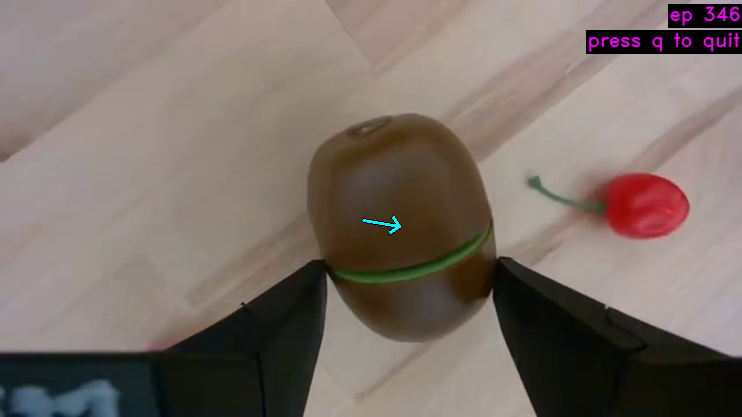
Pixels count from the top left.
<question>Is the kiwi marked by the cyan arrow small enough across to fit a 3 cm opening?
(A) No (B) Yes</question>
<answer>(A) No</answer>
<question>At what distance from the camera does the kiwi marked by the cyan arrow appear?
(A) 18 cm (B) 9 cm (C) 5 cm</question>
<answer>(B) 9 cm</answer>
